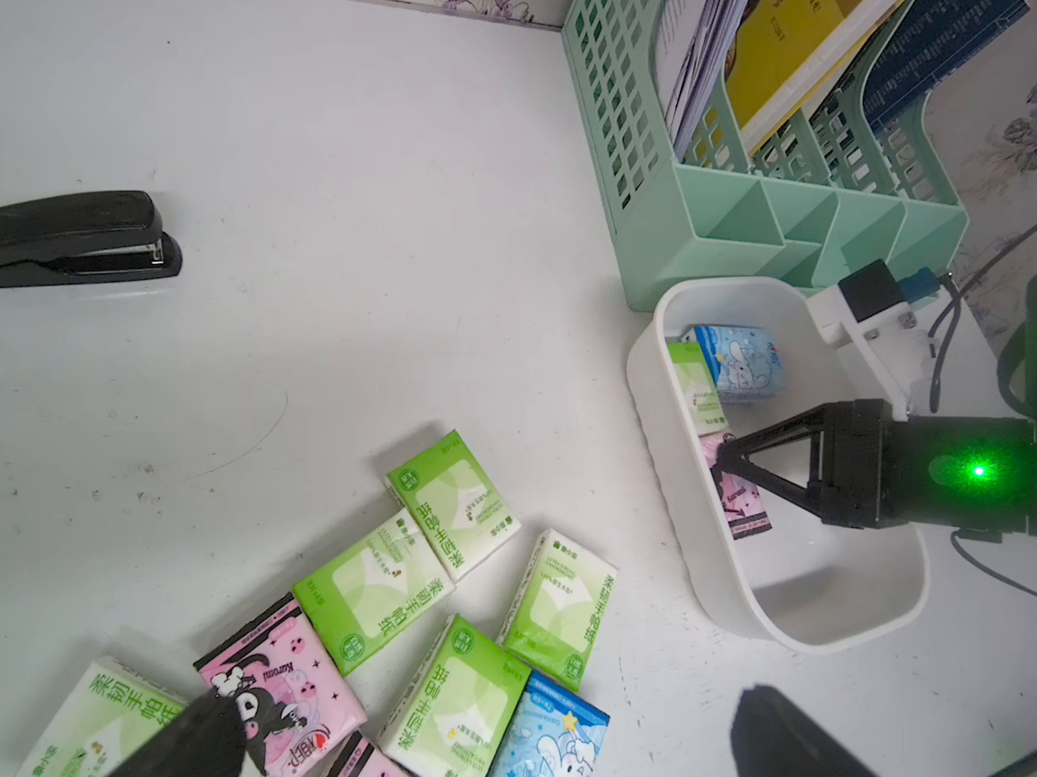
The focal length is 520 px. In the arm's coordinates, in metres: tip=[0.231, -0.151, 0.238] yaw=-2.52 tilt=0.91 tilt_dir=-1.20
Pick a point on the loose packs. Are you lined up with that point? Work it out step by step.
Loose packs: at (368, 592)
Spot straight below the gripper: (370, 675)
Error right in the picture ~ -0.007 m
Error up in the picture ~ 0.040 m
Picture right, in the arm's axes = (cos(yaw), sin(yaw)) = (cos(-2.52), sin(-2.52)) = (-0.813, -0.582)
Picture up, in the arm's axes = (-sin(yaw), cos(yaw)) = (0.582, -0.813)
Move = error right * picture right + error up * picture up = -0.007 * (-0.813, -0.582) + 0.040 * (0.582, -0.813) = (0.029, -0.028) m
Target = tip + move = (0.231, -0.151) + (0.029, -0.028) = (0.260, -0.179) m
Length of the move = sqrt(0.029**2 + (-0.028)**2) = 0.040 m
Lined up (within 0.02 m)? 0.040 >= 0.02, so no
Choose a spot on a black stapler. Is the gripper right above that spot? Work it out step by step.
Black stapler: at (65, 238)
Spot straight below the gripper: (370, 675)
Error right in the picture ~ -0.191 m
Error up in the picture ~ 0.216 m
Picture right, in the arm's axes = (cos(yaw), sin(yaw)) = (cos(-2.52), sin(-2.52)) = (-0.813, -0.582)
Picture up, in the arm's axes = (-sin(yaw), cos(yaw)) = (0.582, -0.813)
Move = error right * picture right + error up * picture up = -0.191 * (-0.813, -0.582) + 0.216 * (0.582, -0.813) = (0.281, -0.064) m
Target = tip + move = (0.231, -0.151) + (0.281, -0.064) = (0.512, -0.215) m
Length of the move = sqrt(0.281**2 + (-0.064)**2) = 0.288 m
Lined up (within 0.02 m)? 0.288 >= 0.02, so no
